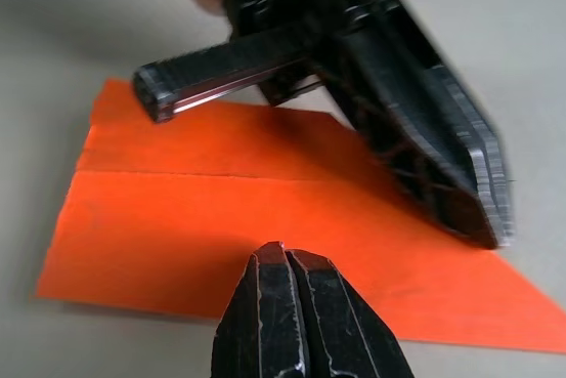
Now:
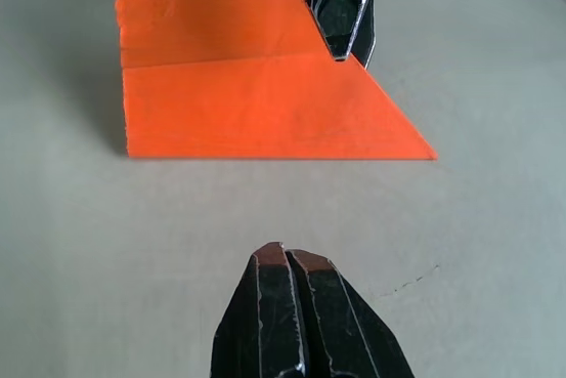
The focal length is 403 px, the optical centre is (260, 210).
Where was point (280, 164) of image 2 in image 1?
hidden
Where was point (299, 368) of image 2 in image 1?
on the gripper
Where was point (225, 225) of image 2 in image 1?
out of view
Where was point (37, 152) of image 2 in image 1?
out of view
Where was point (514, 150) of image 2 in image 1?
out of view
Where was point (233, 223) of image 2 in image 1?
out of view
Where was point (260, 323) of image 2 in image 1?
on the gripper
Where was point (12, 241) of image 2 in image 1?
out of view
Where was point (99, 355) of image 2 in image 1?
out of view
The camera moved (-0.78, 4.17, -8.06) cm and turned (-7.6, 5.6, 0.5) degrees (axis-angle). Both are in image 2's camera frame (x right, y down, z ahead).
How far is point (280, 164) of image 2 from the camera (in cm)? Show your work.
Match in image 1: hidden, so can't triangulate
Depth: about 18.9 cm
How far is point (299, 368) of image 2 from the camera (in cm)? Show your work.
Match in image 1: it moves with the camera, so can't triangulate
Depth: about 5.9 cm
